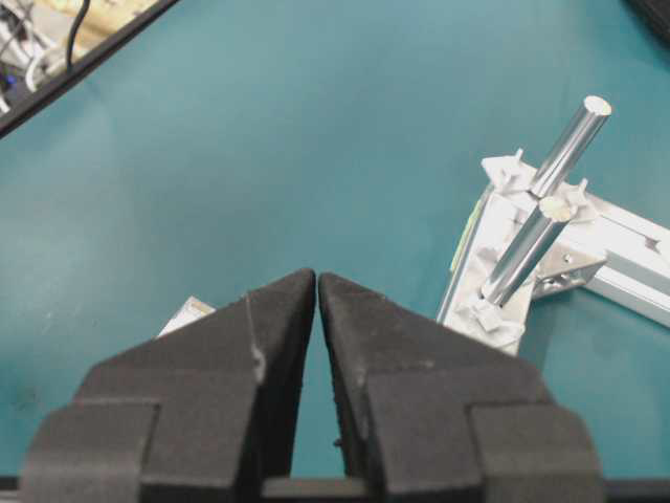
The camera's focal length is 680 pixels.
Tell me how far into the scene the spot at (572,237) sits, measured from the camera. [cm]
29.7 centimetres
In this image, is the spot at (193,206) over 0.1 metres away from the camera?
Yep
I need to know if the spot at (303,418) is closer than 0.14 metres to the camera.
Nope
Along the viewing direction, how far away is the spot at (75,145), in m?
0.310 metres
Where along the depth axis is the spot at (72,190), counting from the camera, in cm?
29.3 centimetres
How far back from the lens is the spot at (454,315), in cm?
26.0 centimetres
